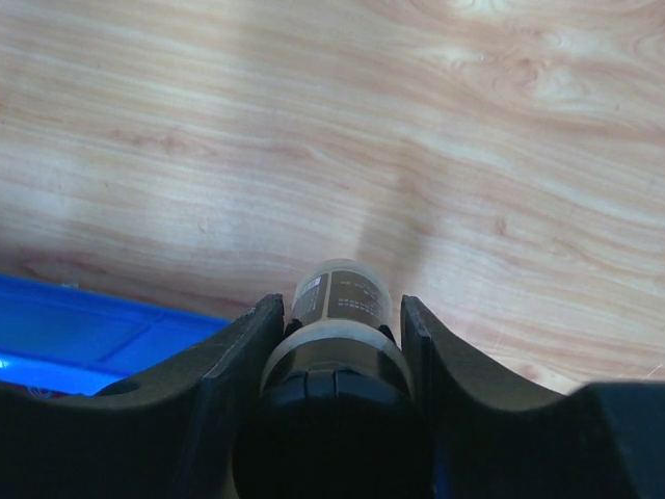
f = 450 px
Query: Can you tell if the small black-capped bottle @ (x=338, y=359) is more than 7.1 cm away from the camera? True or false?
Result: true
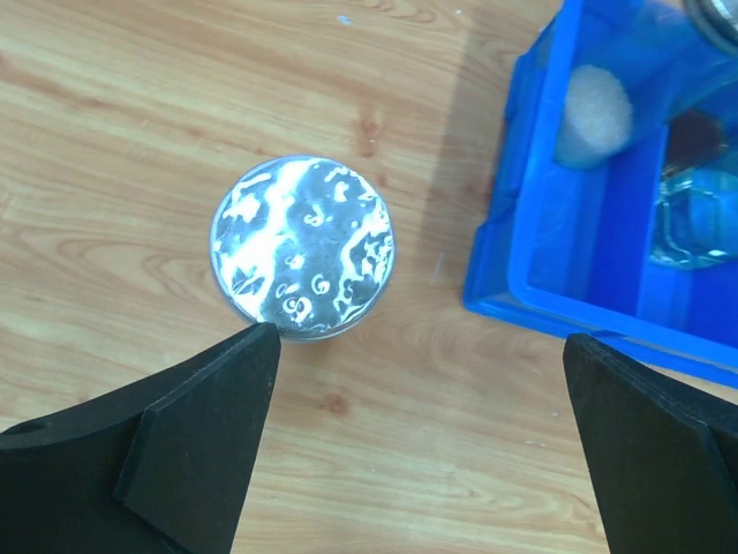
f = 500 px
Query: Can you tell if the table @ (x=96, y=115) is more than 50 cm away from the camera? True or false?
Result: false
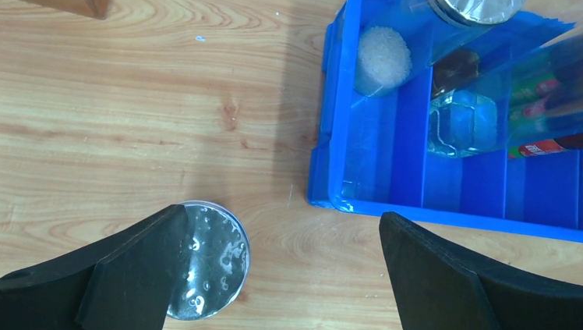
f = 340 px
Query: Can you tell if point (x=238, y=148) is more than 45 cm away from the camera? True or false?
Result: false
